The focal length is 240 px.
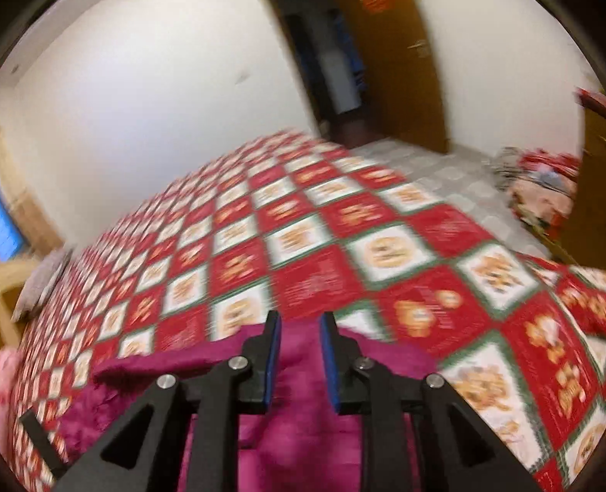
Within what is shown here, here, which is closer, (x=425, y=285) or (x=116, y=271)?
(x=425, y=285)

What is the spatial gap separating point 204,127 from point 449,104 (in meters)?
1.957

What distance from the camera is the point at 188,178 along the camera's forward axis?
0.935m

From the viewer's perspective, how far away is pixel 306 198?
42.3cm

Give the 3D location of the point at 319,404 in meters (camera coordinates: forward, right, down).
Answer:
(0.150, 0.013, 0.120)

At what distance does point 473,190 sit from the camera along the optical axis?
1.189 meters

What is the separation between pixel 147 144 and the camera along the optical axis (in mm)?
1465

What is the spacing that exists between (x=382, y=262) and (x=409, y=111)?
2.118m

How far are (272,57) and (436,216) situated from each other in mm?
1970

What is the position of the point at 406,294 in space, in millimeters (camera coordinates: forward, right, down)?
(219, 105, 48)

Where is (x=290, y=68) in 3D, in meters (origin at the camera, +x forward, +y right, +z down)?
(1.575, -0.094, -1.499)

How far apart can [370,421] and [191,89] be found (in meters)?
2.060

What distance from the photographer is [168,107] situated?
1.399m

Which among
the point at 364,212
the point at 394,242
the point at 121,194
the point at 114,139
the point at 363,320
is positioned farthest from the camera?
the point at 121,194

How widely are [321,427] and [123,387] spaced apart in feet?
0.816

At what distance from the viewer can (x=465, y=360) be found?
0.484 feet

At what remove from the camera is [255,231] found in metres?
0.395

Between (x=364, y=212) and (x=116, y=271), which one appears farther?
(x=116, y=271)

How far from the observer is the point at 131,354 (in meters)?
0.259

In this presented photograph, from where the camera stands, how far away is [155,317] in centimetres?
30.5

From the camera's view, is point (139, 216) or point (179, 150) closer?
point (139, 216)

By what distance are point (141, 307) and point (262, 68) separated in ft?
6.393

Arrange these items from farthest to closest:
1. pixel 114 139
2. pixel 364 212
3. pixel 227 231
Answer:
pixel 114 139
pixel 227 231
pixel 364 212
